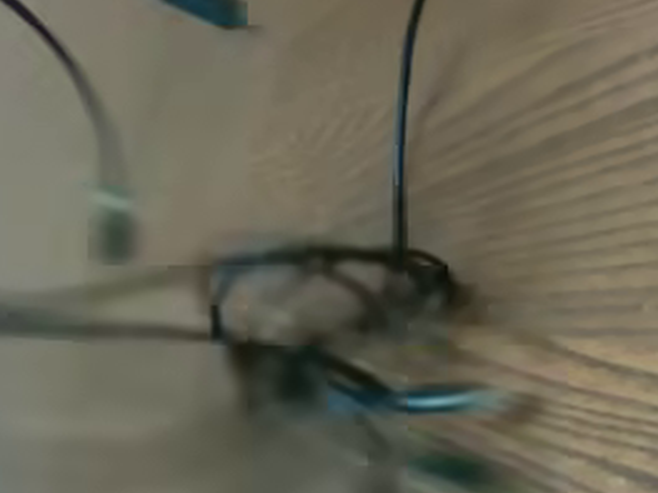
Q1. Please compare the point at (549, 68) and the point at (131, 203) and say which is nearer to the camera.
A1. the point at (549, 68)

Q2. The point at (38, 394) closer than 710mm to the lens? Return a boolean.
A2. false

Q3. Nearer to camera: the point at (176, 356), or the point at (599, 58)?
A3. the point at (599, 58)

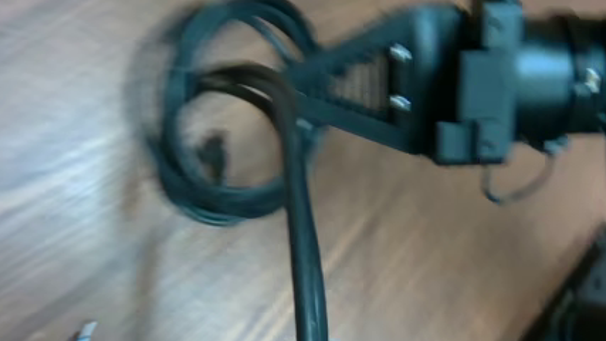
Q4. Please compare the point at (503, 12) and the point at (107, 130) and say which is nearer to the camera.
A4. the point at (503, 12)

Q5. The point at (185, 228) closer than 200mm to the lens? Return a boolean.
A5. false

